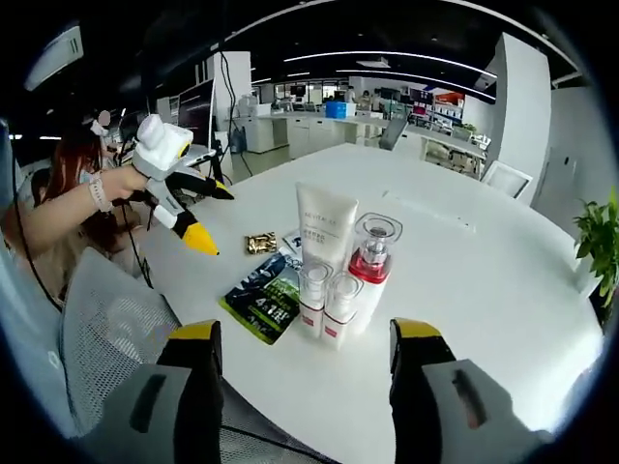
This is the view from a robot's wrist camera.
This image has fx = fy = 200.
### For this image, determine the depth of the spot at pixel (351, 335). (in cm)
About 23.8 centimetres from the camera.

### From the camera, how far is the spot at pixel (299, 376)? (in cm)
The depth is 19.8 centimetres.

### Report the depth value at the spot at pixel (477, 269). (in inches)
Depth: 12.3 inches.

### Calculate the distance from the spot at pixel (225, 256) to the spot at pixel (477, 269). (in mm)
The distance is about 519 millimetres.

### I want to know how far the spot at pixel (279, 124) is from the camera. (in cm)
It's roughly 333.9 centimetres from the lens.

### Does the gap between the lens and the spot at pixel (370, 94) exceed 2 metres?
yep

